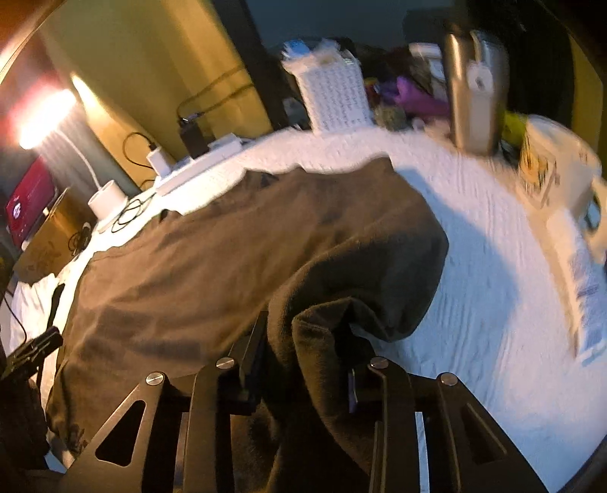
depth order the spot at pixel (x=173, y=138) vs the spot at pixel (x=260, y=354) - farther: the spot at pixel (x=173, y=138)
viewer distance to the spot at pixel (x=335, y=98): 29.8 centimetres
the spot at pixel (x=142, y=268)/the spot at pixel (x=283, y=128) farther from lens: the spot at pixel (x=283, y=128)
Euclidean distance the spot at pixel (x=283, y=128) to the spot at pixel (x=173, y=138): 23.0 centimetres
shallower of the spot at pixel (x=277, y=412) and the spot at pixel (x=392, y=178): the spot at pixel (x=277, y=412)
